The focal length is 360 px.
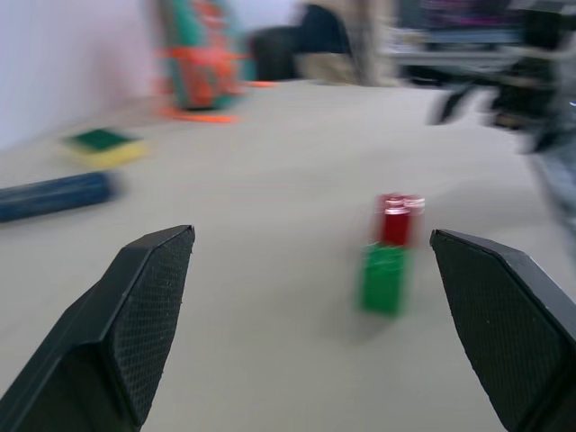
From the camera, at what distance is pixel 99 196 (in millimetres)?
409

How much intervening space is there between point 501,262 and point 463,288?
1.4 cm

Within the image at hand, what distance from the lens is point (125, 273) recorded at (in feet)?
0.220

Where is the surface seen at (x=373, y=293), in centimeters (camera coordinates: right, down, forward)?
(5.8, 5.3, 24.5)

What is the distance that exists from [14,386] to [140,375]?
20 millimetres

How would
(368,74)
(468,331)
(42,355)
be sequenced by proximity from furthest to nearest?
(368,74) → (468,331) → (42,355)

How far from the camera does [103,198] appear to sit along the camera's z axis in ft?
1.353

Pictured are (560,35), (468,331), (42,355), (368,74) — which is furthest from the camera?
(368,74)

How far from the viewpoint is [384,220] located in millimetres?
295

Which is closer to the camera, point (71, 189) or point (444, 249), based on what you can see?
point (444, 249)

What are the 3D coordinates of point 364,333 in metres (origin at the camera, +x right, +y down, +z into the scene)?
(0.049, 0.075, 0.229)

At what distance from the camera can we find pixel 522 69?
1.057 ft

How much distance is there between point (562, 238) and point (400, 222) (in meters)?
0.148

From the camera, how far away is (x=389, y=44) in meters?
0.831

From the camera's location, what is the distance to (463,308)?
85 millimetres

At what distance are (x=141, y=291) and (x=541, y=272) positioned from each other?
7.9cm

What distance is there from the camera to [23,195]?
391 millimetres

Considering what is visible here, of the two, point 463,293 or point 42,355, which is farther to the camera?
point 463,293

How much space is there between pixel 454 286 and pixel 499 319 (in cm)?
2.0

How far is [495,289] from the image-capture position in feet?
0.239

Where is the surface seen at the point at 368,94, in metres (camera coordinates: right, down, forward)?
(0.176, -0.268, 0.777)

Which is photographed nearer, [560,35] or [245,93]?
[560,35]
